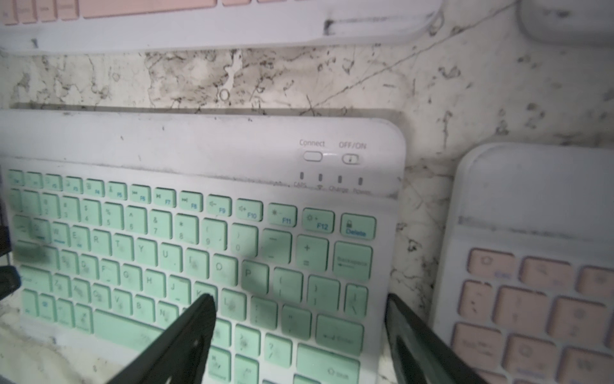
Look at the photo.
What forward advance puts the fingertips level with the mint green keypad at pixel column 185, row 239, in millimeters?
Approx. 26 millimeters.
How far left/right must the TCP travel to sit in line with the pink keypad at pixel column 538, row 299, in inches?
Roughly 3.6 inches to the right.
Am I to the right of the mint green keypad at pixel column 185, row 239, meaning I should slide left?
yes
